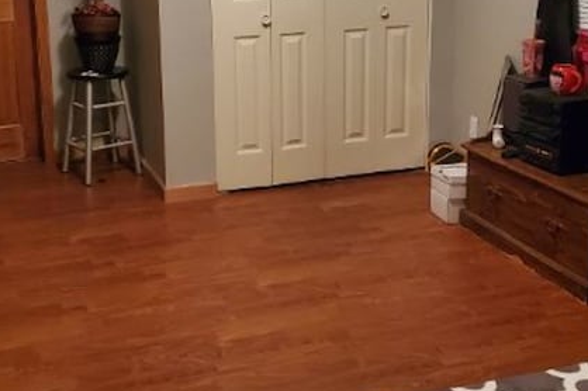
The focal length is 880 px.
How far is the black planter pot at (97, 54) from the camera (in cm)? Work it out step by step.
Edge pixels: (75, 42), (120, 42)
Real span ~ 23.8 cm
Apparent span = 120 - 75 = 45 px
Depth = focal length * real span / apparent span = 880 * 23.8 / 45 = 465.4 cm
